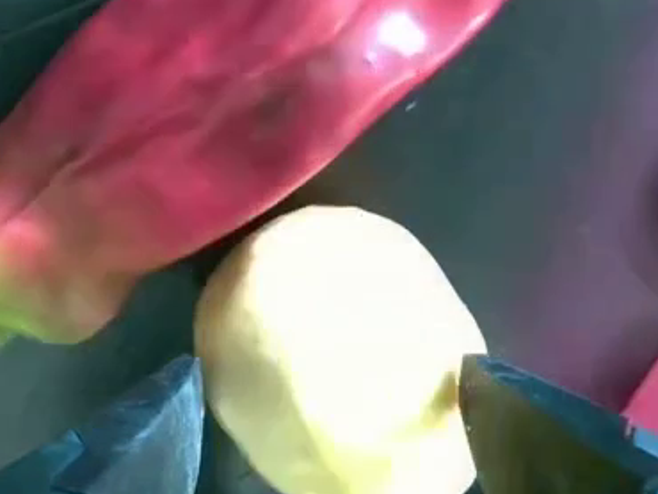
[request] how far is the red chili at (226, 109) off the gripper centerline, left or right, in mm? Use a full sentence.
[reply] Centering the tool tip on the red chili at (226, 109) calls for a sideways translation of 19 mm to the left.
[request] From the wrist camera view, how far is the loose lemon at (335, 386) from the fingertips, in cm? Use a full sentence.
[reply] The distance separating the loose lemon at (335, 386) from the fingertips is 0.4 cm.
